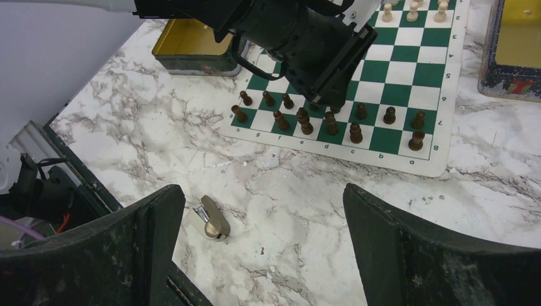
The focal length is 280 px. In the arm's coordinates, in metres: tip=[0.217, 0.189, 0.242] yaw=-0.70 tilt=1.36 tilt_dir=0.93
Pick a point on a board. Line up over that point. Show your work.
Board: pixel (406, 74)
Where the gripper would land: (322, 250)
Gap right in the picture ≈ 0.147 m
Gap up in the picture ≈ 0.236 m
Picture right, in the arm's axes = (cos(yaw), sin(yaw)) = (cos(-0.70), sin(-0.70)) = (0.765, -0.644)
Picture up, in the arm's axes = (-sin(yaw), cos(yaw)) = (0.644, 0.765)
Move = gap right * picture right + gap up * picture up = 0.147 * (0.765, -0.644) + 0.236 * (0.644, 0.765) = (0.264, 0.086) m
Target = tip + move = (0.217, 0.189) + (0.264, 0.086) = (0.481, 0.275) m
Length of the move = sqrt(0.264^2 + 0.086^2) = 0.278 m
Lined up to begin with (within 0.02 m)? 0.278 >= 0.02, so no
